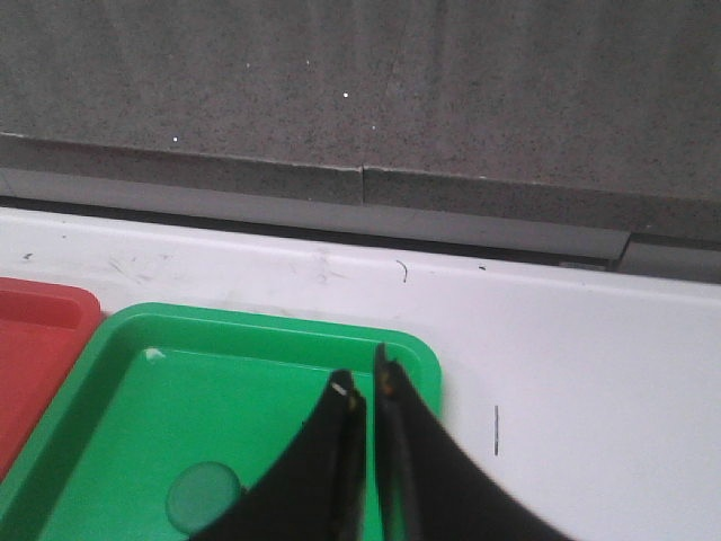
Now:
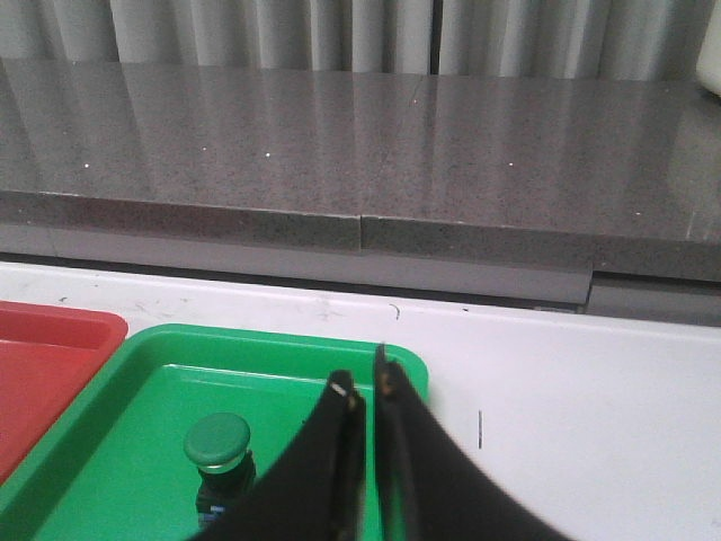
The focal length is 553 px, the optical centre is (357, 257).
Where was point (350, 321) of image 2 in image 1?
[352, 285]
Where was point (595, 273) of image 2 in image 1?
[636, 233]
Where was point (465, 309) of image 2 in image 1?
[482, 267]
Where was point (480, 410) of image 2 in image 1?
[497, 405]
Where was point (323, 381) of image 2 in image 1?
[324, 373]
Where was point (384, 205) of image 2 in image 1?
[391, 150]
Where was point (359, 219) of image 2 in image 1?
[361, 171]
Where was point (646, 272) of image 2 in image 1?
[696, 235]
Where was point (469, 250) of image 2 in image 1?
[490, 208]
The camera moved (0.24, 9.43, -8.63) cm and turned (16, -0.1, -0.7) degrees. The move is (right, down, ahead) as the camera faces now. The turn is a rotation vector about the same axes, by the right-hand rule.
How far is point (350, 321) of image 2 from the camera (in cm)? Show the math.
In image 1: (352, 285)
Lens distortion: small
Without the rotation = (352, 285) rotated by (-16, 0.1, 0.7) degrees = (351, 446)
Shift in y = 446 − 321 = 125 px
Pixels from centre = 446 − 257 = 189 px
Depth = (focal length × move down − pixels from centre × move ahead) ÷ shift = (553 × 9.43 − 189 × (-8.63)) ÷ 125 = (5214.79 − (-1631.07)) ÷ 125 = 6845.86 ÷ 125 = 54.8 cm
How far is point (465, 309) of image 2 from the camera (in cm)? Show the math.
In image 1: (482, 267)
Lens distortion: small
Without the rotation = (482, 267) rotated by (-16, 0.1, 0.7) degrees = (488, 428)
Shift in y = 428 − 309 = 119 px
Pixels from centre = 428 − 257 = 171 px
Depth = (focal length × move down − pixels from centre × move ahead) ÷ shift = (553 × 9.43 − 171 × (-8.63)) ÷ 119 = (5214.79 − (-1475.73)) ÷ 119 = 6690.52 ÷ 119 = 56.2 cm
